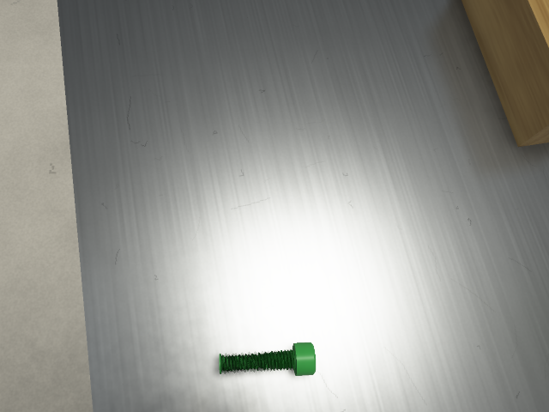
* **sensor-to-block seen at x=516, y=61 distance:** 158 mm
* **sensor-to-bolt seen at x=274, y=360 distance:** 127 mm
* **estimated depth of the spot at x=130, y=331:** 133 mm
* **camera-to-spot at x=309, y=363 distance:** 126 mm
* **the spot at x=375, y=163 camera depth:** 158 mm
* **the spot at x=134, y=166 depth:** 150 mm
* **distance from camera to the spot at x=454, y=384:** 136 mm
